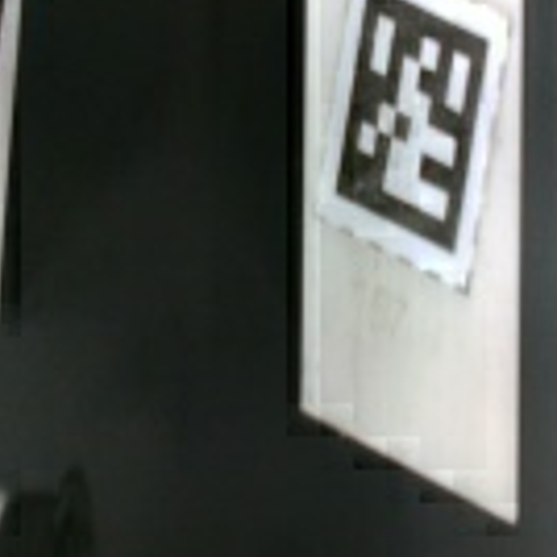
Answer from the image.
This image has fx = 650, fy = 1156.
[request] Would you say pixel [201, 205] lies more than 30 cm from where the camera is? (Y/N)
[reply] N
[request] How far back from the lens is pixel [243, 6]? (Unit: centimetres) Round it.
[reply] 14 cm
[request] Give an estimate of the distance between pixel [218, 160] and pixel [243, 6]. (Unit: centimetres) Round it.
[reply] 2 cm
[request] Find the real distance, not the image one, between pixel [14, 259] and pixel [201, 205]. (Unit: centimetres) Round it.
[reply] 4 cm
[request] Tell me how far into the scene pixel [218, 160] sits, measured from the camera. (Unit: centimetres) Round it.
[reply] 14 cm
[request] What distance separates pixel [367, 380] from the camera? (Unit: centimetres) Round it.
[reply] 14 cm
